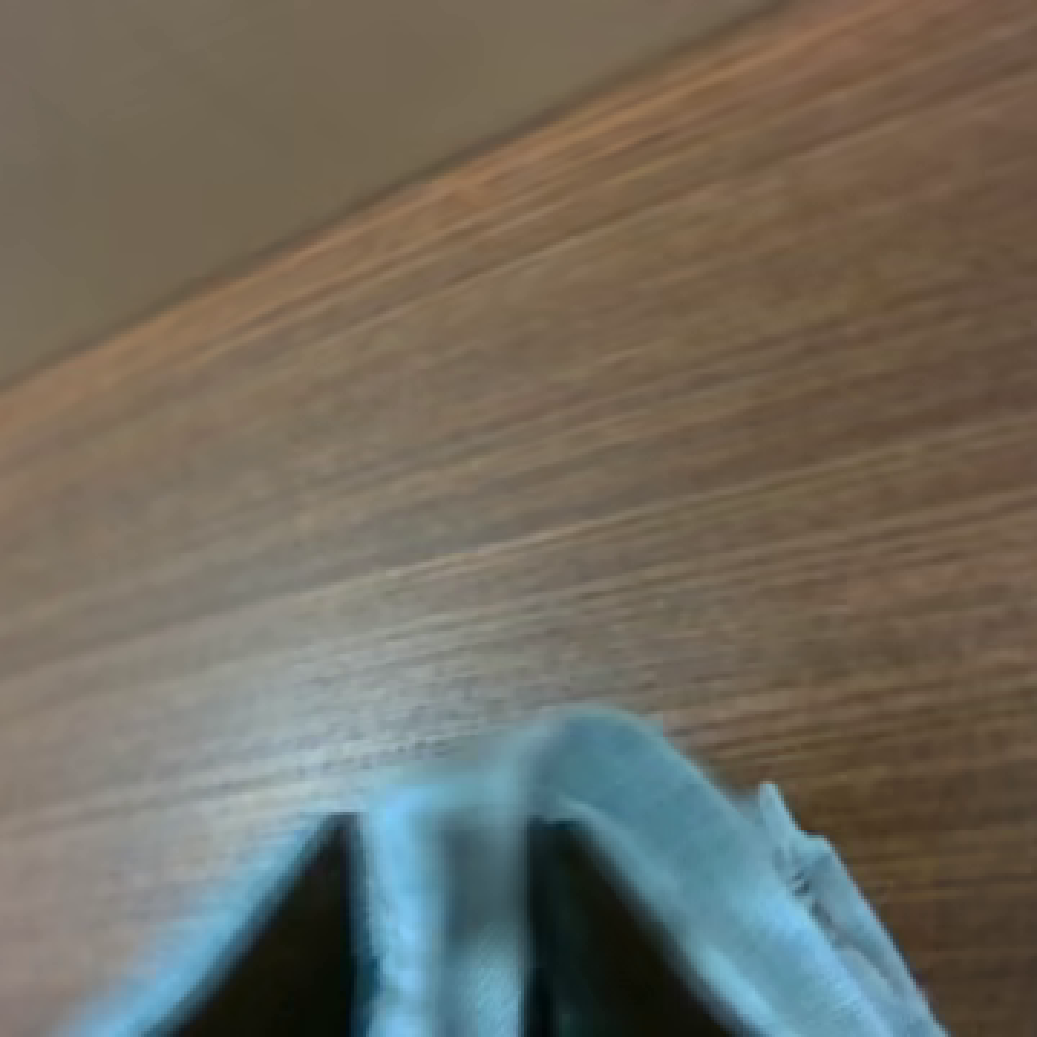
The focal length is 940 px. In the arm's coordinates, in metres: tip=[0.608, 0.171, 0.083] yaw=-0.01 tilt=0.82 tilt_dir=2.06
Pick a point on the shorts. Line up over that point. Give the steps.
Shorts: at (712, 836)
Going straight down, the gripper lands at: (682, 822)
Error right in the picture: about 0.005 m
Error up in the picture: about -0.002 m
Picture right, in the arm's axes = (cos(yaw), sin(yaw)) = (cos(-0.01), sin(-0.01)) = (1.000, -0.010)
Picture up, in the arm's axes = (-sin(yaw), cos(yaw)) = (0.010, 1.000)
Move = error right * picture right + error up * picture up = 0.005 * (1.000, -0.010) + (-0.002) * (0.010, 1.000) = (0.005, -0.002) m
New position = tip + move = (0.608, 0.171) + (0.005, -0.002) = (0.613, 0.169) m
Length of the move = sqrt(0.005^2 + (-0.002)^2) = 0.005 m
Lined up to begin with (within 0.02 m)? 0.005 < 0.02, so yes
